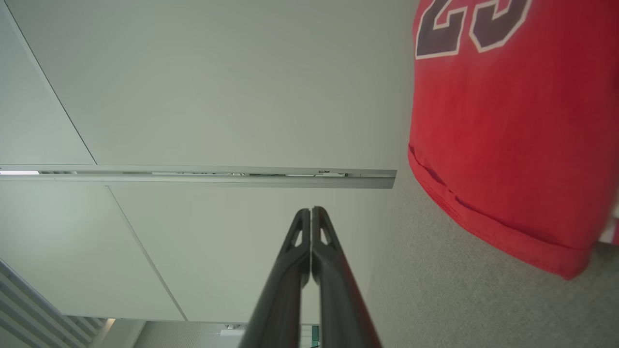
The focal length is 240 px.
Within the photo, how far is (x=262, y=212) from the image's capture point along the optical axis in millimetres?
896

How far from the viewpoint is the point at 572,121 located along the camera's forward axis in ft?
0.322

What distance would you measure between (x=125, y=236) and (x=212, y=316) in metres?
0.687

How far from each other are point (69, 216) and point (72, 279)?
54.9 cm

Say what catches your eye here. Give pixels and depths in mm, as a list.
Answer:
- garment [508, 140]: 130 mm

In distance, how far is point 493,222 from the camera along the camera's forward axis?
0.147 m

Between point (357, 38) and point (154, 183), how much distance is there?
2.596 ft

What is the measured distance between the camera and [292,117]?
68.4cm

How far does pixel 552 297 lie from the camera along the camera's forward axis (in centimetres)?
14.3

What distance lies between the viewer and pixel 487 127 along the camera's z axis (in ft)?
0.459

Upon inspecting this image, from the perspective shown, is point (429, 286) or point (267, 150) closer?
point (429, 286)

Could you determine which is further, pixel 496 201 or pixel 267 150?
pixel 267 150

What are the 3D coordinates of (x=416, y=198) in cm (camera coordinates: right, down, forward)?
(15.6, 1.1, 34.0)

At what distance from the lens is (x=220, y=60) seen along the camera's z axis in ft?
1.976

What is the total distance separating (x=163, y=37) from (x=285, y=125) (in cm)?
36.5

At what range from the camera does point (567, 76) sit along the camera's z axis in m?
0.097

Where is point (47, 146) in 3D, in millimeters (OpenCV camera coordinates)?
(-870, -151, 762)

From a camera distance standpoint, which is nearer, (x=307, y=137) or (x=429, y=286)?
(x=429, y=286)
